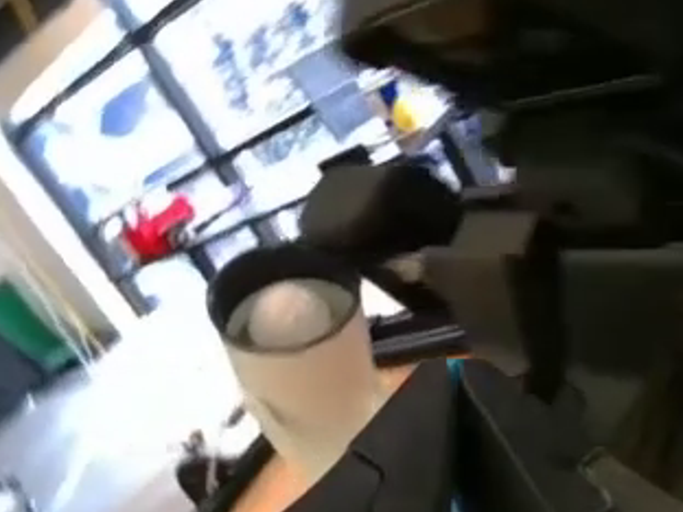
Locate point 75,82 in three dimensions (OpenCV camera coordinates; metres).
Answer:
(-1.504, -0.986, 4.119)

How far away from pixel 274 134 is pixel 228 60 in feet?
1.437

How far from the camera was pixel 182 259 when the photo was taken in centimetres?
284.7

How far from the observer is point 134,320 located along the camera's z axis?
4.956m

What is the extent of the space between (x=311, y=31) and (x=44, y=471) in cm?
262.5

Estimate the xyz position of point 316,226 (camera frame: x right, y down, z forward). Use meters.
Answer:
(-0.007, -0.008, 0.198)

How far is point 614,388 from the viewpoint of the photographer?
0.130 meters

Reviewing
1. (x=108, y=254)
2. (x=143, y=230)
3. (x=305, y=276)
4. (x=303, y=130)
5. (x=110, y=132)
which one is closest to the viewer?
(x=305, y=276)

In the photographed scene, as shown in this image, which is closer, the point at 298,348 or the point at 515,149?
the point at 515,149

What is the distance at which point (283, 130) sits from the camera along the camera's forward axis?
3.757 meters

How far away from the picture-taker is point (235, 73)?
371.2cm

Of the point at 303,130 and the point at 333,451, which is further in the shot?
the point at 303,130

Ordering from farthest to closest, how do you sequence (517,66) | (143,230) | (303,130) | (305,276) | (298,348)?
(303,130)
(143,230)
(305,276)
(298,348)
(517,66)

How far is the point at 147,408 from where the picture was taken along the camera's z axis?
3728 millimetres

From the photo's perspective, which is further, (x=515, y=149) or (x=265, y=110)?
(x=265, y=110)

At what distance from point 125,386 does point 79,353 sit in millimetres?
853

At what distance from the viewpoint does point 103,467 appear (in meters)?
3.333

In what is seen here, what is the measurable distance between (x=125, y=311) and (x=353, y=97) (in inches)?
105.72

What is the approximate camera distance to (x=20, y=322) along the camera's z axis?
4.746 metres

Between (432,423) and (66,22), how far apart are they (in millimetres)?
4313

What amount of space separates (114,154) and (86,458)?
178.0 centimetres

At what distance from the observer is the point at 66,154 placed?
14.684 feet

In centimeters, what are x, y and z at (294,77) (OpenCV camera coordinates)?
(-19.6, -75.6, 303.9)
